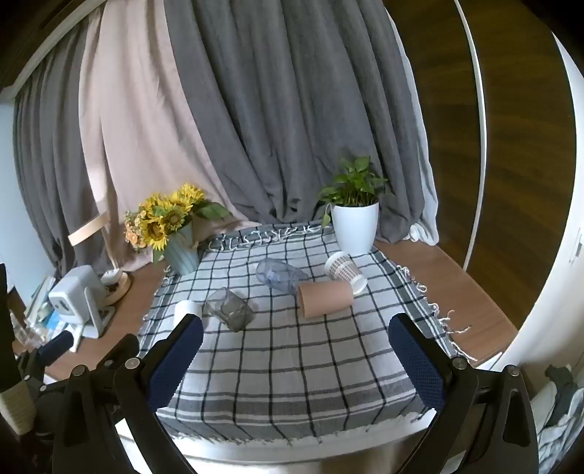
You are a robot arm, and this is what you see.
[request] How wide must the gripper open to fit around the white plant pot (cm)? Roughly is fine. Just the number.
[reply] 12
[request] please estimate depth for the patterned paper cup at (339,267)
Answer in cm. Roughly is fine. Just the number.
[reply] 51
[request] Kindly provide the distance between the patterned paper cup at (339,267) and the terracotta cup at (319,298). Answer in cm. Roughly is fine. Just the number.
[reply] 11
